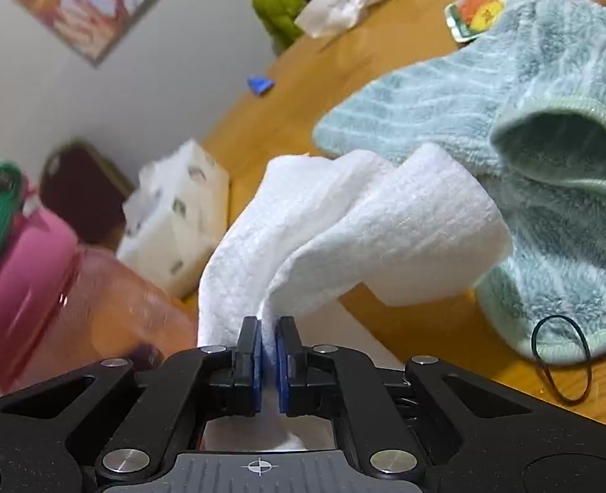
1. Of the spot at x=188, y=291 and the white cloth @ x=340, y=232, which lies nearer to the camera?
The white cloth @ x=340, y=232 is closest.
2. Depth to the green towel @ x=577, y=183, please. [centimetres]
Looks like 12.7cm.
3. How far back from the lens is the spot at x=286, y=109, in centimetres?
It's roughly 51.5cm from the lens.
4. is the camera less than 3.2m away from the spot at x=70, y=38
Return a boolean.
True
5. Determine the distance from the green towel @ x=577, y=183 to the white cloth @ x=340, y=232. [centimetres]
The distance is about 8.0cm.
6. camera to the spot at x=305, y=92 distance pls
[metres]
Its depth is about 0.506m.
